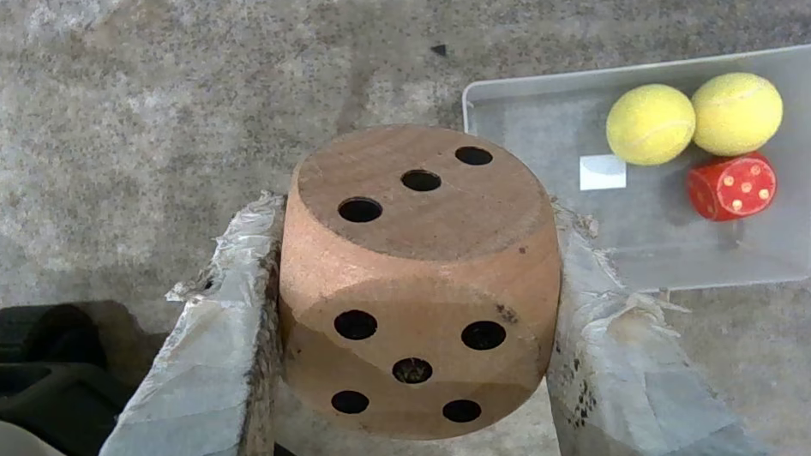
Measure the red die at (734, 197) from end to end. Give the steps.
Real size: about 5.0 cm
Edges: (727, 159), (738, 219)
Size in pixels = sqrt((738 - 727)^2 + (219 - 159)^2) = 61 px
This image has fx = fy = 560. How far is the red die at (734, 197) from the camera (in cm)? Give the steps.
Depth = focal length * real size / size in pixels = 560 * 5.0 / 61 = 45.9 cm
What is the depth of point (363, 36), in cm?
49.1
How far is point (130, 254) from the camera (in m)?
0.55
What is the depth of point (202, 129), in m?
0.52
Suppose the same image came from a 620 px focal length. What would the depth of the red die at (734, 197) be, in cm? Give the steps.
Depth = focal length * real size / size in pixels = 620 * 5.0 / 61 = 50.8 cm
